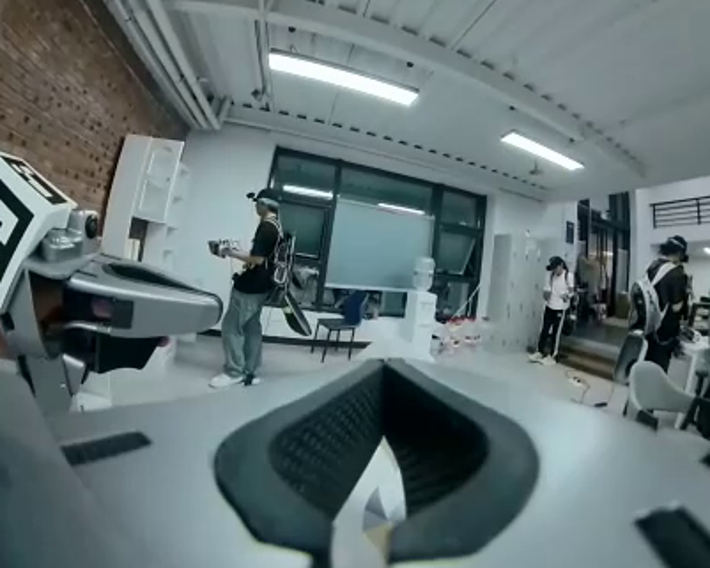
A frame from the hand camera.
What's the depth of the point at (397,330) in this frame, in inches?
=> 147.3 inches
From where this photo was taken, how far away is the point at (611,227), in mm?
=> 4247 millimetres
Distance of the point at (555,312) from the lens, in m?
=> 3.163 metres
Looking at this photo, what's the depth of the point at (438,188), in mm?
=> 3953 millimetres
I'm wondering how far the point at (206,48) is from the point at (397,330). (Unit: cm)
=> 395.8 centimetres
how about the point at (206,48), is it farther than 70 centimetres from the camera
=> yes
